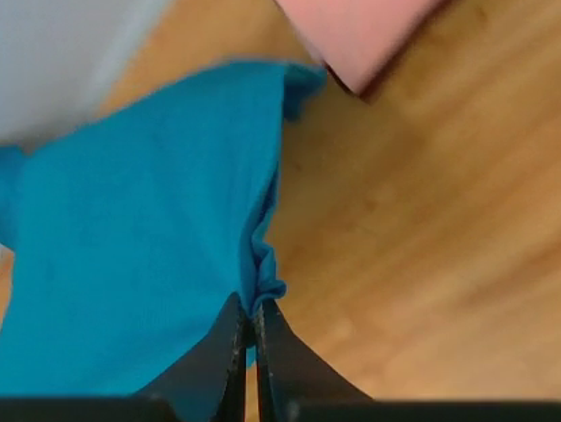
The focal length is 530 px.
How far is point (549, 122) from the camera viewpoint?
0.381 metres

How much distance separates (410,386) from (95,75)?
0.528 m

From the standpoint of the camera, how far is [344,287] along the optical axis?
477 mm

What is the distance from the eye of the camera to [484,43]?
0.406m

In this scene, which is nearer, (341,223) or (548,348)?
(548,348)

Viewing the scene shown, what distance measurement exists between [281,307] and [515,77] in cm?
28.5

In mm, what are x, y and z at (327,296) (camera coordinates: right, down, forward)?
(43, 80, 487)

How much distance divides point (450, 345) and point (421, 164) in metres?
0.148

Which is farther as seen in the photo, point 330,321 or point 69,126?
point 69,126

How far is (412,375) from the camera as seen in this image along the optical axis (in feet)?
1.444

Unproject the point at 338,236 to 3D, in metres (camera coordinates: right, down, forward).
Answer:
(0.052, 0.023, 0.481)

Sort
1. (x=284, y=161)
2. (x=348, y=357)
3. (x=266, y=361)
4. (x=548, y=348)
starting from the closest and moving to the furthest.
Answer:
(x=266, y=361), (x=548, y=348), (x=348, y=357), (x=284, y=161)

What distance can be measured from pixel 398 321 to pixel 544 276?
120 millimetres

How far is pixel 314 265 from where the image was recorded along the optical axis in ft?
1.625

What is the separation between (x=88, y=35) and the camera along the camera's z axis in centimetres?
61.8

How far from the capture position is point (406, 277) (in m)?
0.444

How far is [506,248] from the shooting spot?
0.398 m

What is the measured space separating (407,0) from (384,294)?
0.234 m

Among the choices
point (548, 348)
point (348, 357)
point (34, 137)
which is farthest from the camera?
point (34, 137)

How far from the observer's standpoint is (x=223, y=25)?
21.94 inches

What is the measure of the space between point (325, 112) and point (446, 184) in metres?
0.131

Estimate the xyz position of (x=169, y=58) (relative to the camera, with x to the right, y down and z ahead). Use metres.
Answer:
(-0.128, -0.175, 0.605)

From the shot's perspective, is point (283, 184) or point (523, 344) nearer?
point (523, 344)
